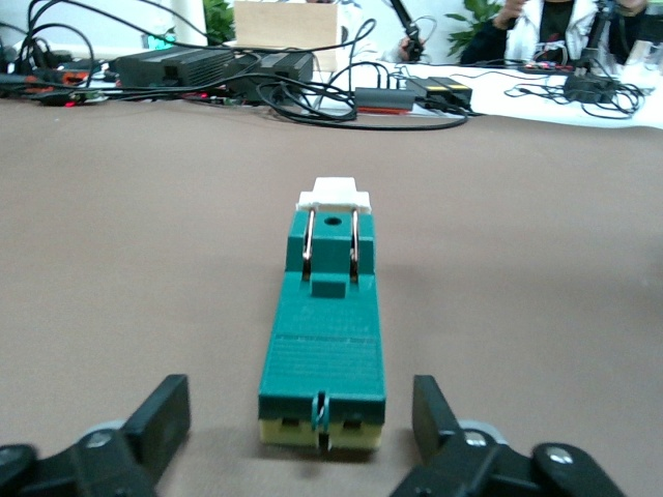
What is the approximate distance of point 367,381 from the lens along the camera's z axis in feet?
0.451

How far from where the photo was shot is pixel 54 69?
0.676 m

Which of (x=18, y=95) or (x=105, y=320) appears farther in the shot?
(x=18, y=95)

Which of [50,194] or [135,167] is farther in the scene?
[135,167]

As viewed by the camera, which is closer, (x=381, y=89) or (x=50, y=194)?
(x=50, y=194)

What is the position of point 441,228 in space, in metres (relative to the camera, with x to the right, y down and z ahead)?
(0.079, -0.018, 0.296)

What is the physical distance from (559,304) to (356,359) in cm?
14.2

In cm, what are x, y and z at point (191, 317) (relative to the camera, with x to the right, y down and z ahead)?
(-7.3, 3.3, 20.5)

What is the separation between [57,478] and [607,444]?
181mm

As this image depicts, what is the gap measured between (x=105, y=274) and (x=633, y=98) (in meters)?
0.871

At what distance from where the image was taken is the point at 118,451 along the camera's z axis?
10.1 centimetres

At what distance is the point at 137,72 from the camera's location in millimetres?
646

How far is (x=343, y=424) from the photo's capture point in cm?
13.8

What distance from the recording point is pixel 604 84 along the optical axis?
721 millimetres

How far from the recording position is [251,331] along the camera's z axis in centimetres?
19.8

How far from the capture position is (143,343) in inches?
7.43

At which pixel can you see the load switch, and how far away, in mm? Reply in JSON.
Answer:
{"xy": [323, 331], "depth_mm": 156}

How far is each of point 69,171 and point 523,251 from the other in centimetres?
39.2
